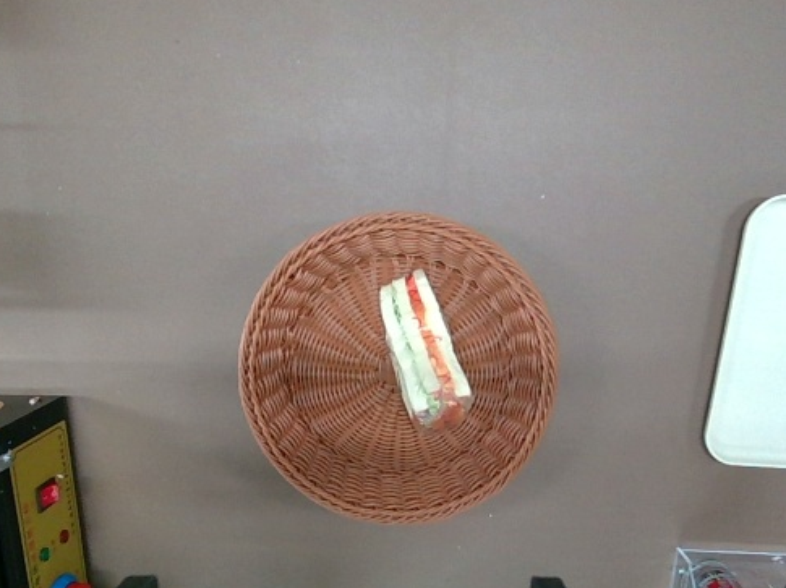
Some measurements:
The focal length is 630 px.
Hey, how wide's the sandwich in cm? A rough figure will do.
5 cm
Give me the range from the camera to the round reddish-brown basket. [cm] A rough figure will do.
63 cm
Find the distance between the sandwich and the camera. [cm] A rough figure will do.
53 cm
